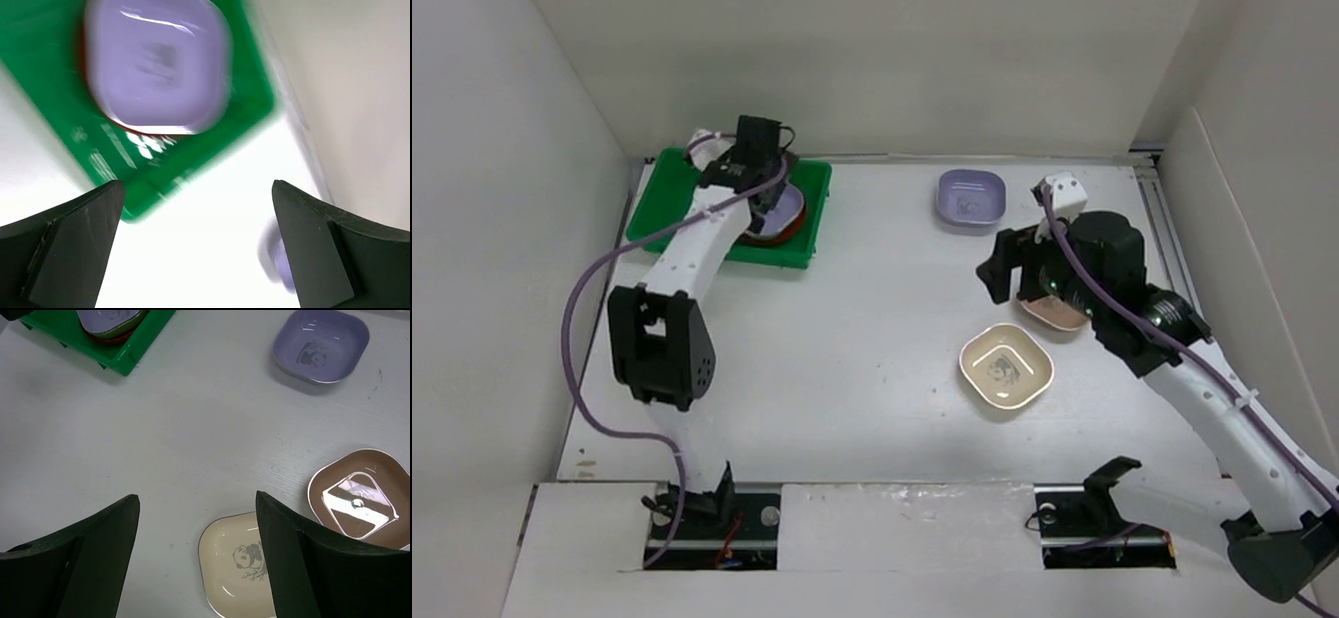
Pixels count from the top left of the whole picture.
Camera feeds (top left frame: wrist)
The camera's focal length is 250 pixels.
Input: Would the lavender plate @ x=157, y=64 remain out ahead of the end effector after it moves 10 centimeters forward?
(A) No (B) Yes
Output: (B)
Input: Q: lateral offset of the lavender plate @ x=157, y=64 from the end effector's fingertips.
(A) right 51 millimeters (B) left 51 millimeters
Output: (B)
